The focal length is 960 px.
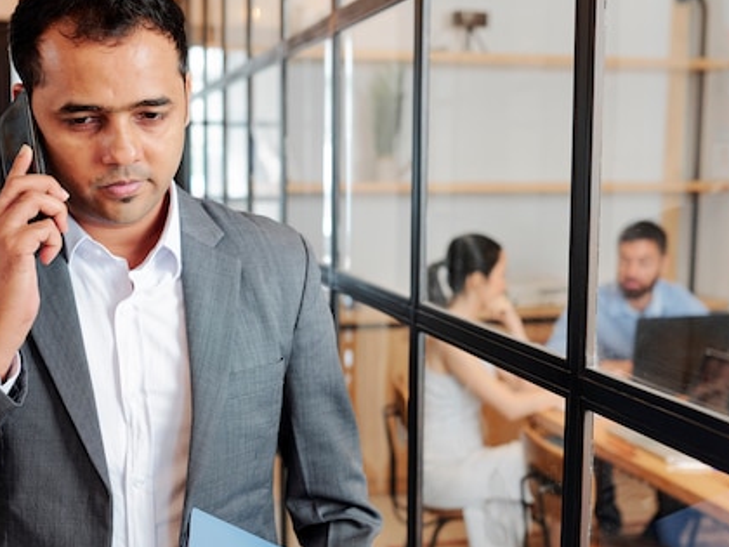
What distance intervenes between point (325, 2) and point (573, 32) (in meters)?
1.40

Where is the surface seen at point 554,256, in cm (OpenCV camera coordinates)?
(54, -5, 276)

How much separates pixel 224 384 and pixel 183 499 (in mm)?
139

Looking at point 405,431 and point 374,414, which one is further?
point 374,414

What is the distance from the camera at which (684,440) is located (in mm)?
1055

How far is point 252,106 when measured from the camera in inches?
149

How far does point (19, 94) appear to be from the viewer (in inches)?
41.0

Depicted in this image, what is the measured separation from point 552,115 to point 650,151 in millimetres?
1336

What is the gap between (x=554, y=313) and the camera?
1.86 metres

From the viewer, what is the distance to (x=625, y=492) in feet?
5.44

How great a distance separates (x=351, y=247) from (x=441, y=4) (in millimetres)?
817

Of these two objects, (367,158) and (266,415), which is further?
(367,158)

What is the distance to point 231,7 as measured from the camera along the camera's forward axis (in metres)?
4.20

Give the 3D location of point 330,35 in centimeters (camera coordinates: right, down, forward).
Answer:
(-9, -63, 255)

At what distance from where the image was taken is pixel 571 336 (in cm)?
129

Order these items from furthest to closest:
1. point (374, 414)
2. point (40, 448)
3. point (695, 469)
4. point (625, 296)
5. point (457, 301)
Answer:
point (625, 296), point (374, 414), point (457, 301), point (695, 469), point (40, 448)

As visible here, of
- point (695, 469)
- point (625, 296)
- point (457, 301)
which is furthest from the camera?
point (625, 296)

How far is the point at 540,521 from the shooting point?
204 cm

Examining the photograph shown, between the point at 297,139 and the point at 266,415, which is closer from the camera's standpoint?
the point at 266,415

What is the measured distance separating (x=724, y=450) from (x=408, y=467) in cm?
108

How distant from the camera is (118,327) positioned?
1.07m

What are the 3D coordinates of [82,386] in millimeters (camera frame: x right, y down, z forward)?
(-301, 120, 1012)

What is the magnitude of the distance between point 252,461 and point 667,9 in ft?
13.0
